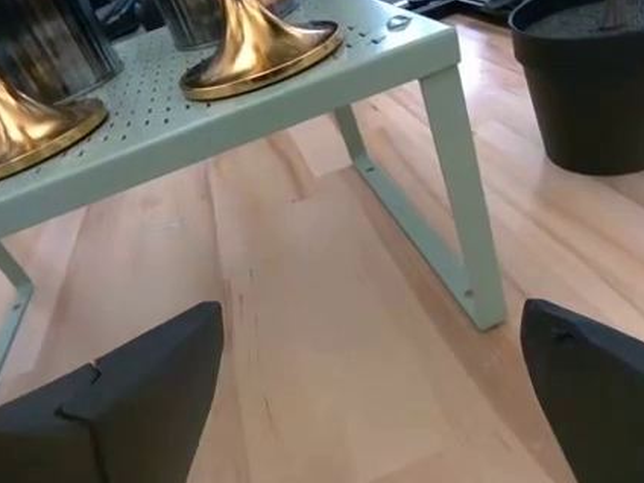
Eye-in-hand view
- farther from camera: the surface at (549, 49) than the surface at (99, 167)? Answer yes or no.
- yes
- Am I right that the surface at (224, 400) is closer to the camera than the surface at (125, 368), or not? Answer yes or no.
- no
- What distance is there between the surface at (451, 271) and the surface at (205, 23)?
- A string stretched from the surface at (451, 271) to the surface at (205, 23) would measure 190 millimetres.
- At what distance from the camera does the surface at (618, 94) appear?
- From where the picture was taken, the surface at (618, 94) is about 271 millimetres away.
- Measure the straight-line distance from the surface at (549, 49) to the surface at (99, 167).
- The actual distance between the surface at (549, 49) and the surface at (99, 167) is close to 246 millimetres.
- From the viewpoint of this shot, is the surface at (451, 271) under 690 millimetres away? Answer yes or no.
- yes
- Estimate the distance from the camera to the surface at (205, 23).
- The distance between the camera and the surface at (205, 23) comes out to 253 millimetres.
